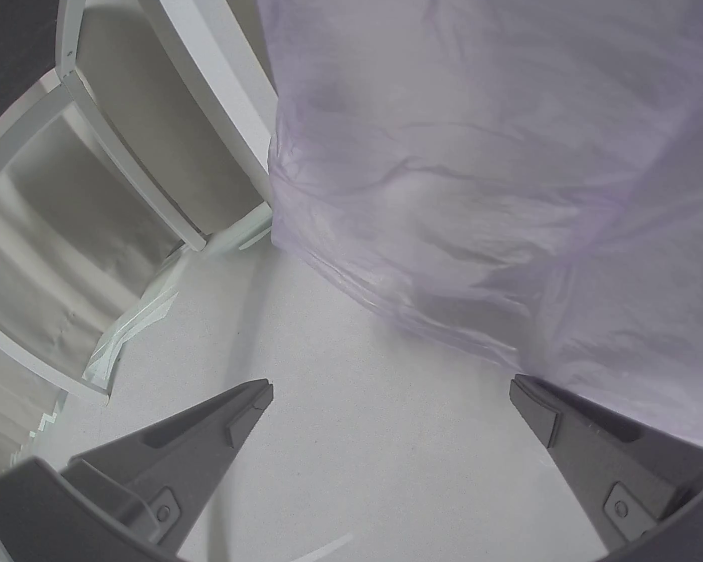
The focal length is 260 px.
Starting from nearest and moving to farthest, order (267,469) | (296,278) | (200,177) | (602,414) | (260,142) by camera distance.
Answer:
1. (602,414)
2. (260,142)
3. (267,469)
4. (296,278)
5. (200,177)

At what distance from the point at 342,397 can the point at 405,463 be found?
0.070 metres

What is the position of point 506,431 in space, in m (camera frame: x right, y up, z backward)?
(0.097, -0.101, -0.139)

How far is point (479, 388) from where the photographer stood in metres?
0.162

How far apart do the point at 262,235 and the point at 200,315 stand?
6.01 inches

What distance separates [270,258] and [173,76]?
0.280m

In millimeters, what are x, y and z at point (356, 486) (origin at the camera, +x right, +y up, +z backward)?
(0, -145, -158)

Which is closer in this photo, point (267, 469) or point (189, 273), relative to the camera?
point (267, 469)

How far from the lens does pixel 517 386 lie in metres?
0.082

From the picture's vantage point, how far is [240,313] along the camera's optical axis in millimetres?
312

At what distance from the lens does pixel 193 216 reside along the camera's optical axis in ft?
1.321

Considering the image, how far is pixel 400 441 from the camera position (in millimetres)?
165

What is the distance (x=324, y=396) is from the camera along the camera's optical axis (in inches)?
8.16

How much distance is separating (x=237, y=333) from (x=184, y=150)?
10.41 inches

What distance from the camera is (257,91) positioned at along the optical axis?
130 millimetres

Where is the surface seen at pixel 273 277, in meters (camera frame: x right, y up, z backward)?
(-0.099, 0.004, -0.326)

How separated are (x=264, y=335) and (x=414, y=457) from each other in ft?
0.614

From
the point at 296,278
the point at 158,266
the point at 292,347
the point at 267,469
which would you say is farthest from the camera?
the point at 158,266

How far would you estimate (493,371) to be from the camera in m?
0.162

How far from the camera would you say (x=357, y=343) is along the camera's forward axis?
0.733 ft

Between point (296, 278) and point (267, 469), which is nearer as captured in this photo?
point (267, 469)

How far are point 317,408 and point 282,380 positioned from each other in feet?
0.155

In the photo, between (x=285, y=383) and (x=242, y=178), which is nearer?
(x=285, y=383)
